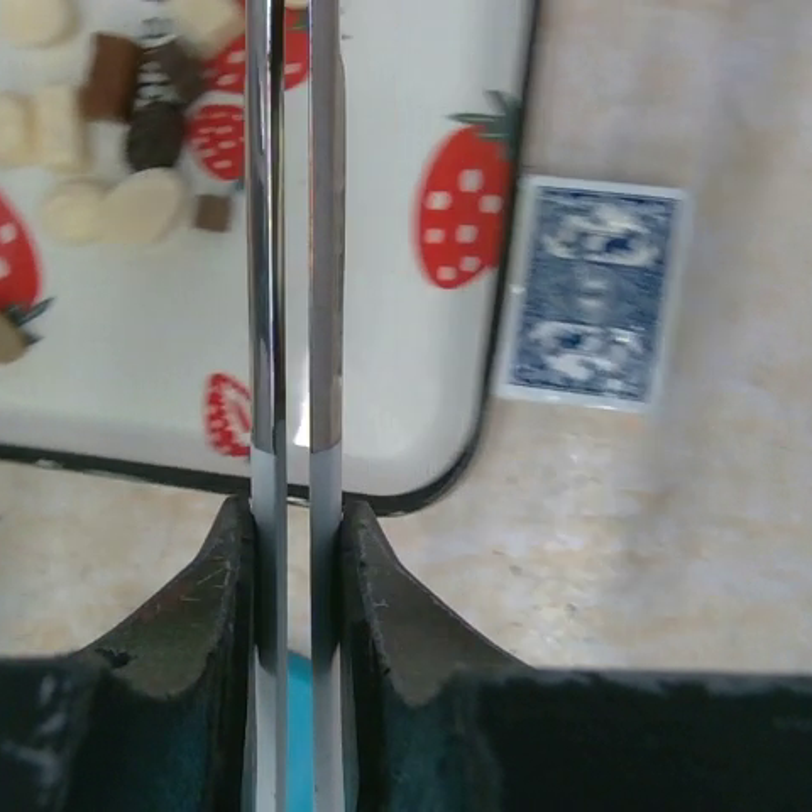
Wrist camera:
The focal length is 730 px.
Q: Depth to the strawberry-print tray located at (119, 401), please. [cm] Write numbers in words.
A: thirty-four centimetres
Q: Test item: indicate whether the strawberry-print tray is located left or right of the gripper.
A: left
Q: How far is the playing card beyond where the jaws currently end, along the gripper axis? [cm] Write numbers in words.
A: fifteen centimetres
